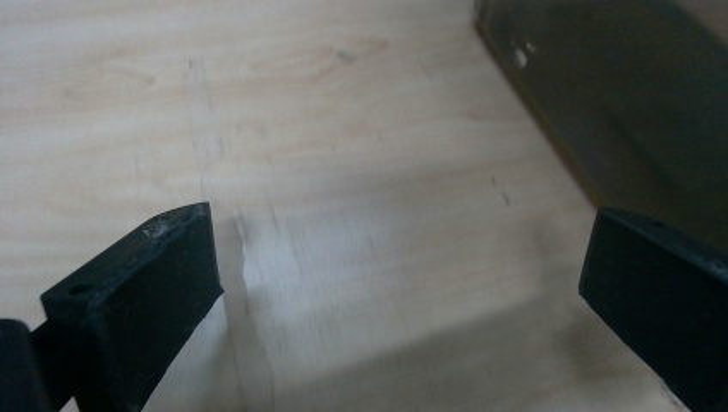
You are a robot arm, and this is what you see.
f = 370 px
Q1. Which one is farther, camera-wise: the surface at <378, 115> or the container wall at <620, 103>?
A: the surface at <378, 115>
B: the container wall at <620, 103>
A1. A

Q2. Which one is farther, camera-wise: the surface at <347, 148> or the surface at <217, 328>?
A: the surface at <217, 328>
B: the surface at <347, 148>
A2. B

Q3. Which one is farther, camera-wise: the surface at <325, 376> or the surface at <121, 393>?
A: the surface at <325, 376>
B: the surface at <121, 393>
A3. A

